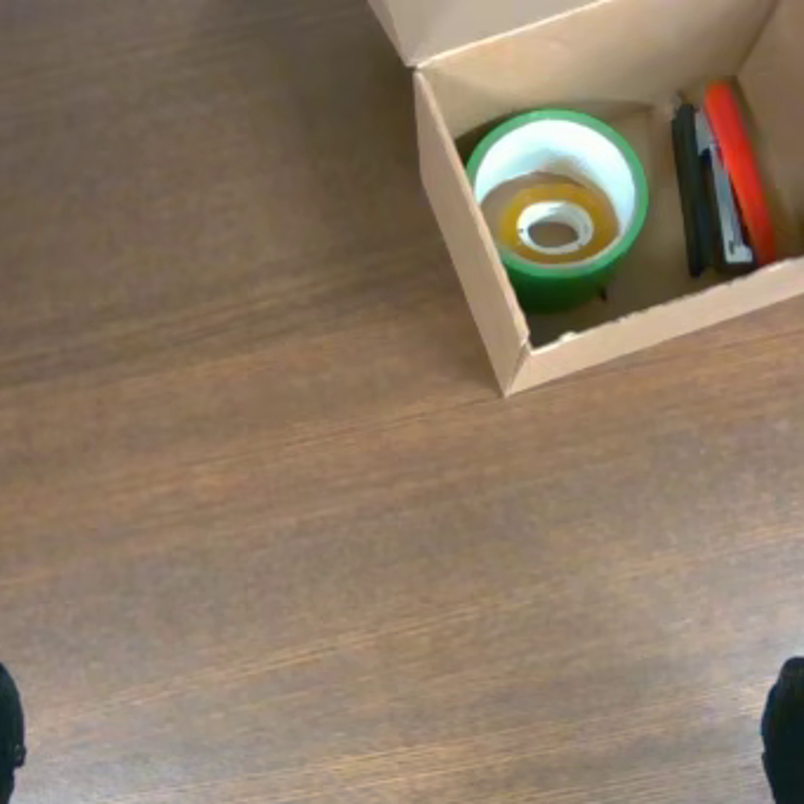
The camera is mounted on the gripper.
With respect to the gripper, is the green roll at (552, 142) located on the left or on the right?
Looks like right.

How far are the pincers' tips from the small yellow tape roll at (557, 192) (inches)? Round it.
Roughly 14 in.

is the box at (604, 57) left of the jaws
no

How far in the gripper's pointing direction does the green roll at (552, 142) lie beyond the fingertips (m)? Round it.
0.34 m along the approach axis.

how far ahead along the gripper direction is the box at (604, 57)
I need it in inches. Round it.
It's 14 in.

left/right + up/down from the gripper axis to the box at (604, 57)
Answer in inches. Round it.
Shift 4 in right and 3 in up.

